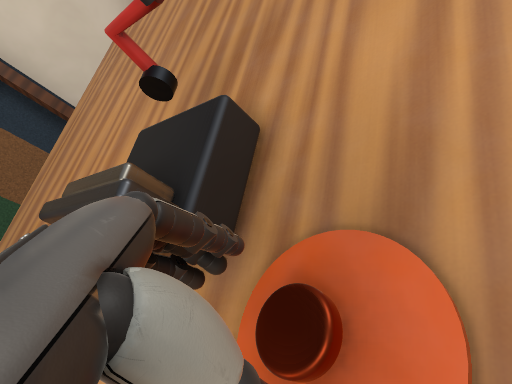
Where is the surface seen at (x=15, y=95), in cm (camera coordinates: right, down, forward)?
(-97.8, -39.2, 141.4)

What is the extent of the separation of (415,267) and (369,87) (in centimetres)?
16.5

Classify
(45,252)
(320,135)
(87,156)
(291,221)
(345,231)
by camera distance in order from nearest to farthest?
(45,252)
(345,231)
(291,221)
(320,135)
(87,156)

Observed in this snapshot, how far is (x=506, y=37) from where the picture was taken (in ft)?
0.774

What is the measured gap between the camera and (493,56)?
9.26 inches

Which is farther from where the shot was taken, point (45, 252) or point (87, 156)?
point (87, 156)

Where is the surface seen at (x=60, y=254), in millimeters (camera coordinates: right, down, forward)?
(-39, 12, 69)

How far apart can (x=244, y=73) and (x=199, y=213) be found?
336 mm

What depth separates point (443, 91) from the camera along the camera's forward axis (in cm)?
24.7

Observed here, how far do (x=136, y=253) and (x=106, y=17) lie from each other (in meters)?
2.252

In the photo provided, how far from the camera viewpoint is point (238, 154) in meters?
0.326

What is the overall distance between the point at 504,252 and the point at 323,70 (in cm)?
23.4

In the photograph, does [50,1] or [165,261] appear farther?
[50,1]

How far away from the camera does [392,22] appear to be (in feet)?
1.034

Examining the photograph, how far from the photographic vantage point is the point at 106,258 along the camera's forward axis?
0.076m

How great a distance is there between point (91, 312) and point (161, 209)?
60 mm

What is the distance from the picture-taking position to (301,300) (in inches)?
7.14

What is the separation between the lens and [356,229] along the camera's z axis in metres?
0.238

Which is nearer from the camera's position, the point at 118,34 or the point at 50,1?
the point at 118,34

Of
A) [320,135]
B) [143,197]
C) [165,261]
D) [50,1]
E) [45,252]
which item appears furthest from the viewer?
[50,1]

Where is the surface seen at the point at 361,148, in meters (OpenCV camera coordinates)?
(0.082, -0.034, 0.269)

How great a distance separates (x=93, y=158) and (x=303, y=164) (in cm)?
51.2

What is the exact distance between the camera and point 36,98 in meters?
1.405
